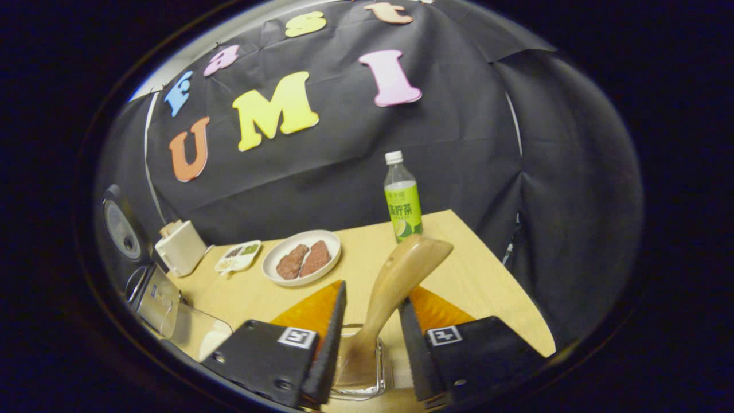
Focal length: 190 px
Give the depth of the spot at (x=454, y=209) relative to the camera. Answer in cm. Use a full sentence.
Relative to the camera, the spot at (x=454, y=209) sits at a depth of 62.6 cm.
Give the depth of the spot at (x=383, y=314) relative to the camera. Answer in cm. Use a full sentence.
Relative to the camera, the spot at (x=383, y=314) sits at a depth of 10.3 cm.
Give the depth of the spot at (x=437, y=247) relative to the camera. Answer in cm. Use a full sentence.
Relative to the camera, the spot at (x=437, y=247) sits at a depth of 9.0 cm.
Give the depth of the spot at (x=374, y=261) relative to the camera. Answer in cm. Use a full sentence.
Relative to the camera, the spot at (x=374, y=261) sits at a depth of 36.2 cm.
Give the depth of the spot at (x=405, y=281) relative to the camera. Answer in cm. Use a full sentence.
Relative to the camera, the spot at (x=405, y=281) sits at a depth of 9.6 cm.
